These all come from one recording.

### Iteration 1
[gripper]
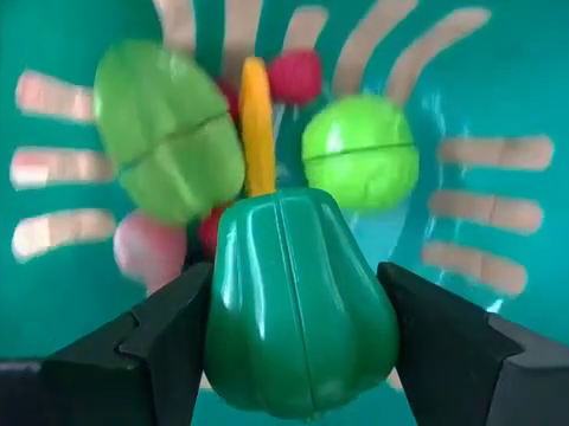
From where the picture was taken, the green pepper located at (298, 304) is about 8.3 centimeters away.
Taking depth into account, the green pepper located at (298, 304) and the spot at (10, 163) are 11.1 centimeters apart.

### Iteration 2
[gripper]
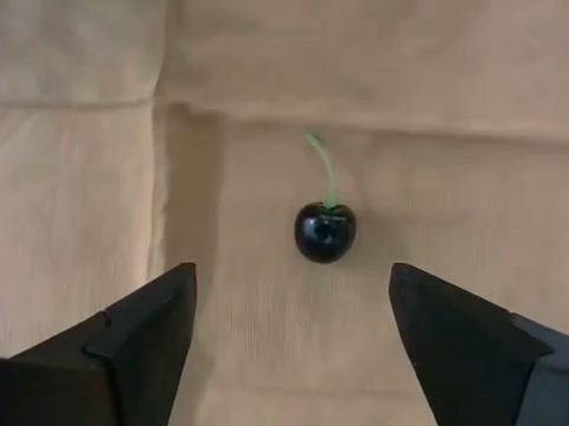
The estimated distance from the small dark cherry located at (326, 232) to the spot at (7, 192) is 13.3 centimeters.

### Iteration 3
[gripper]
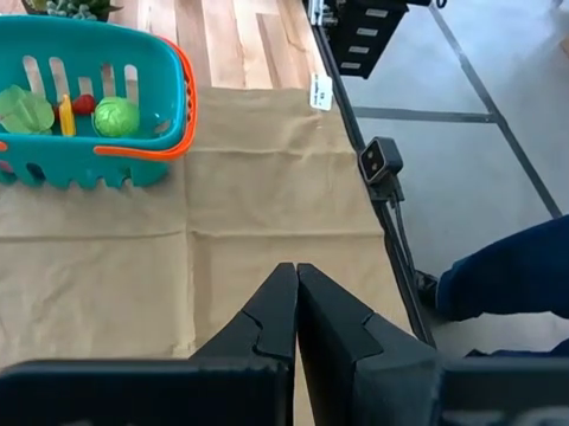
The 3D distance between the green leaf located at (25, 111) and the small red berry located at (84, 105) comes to 7.0 centimeters.
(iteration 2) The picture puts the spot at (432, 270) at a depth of 16.5 centimeters.
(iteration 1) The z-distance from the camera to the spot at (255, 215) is 8.8 centimeters.
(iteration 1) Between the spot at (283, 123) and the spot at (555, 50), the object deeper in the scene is the spot at (283, 123).
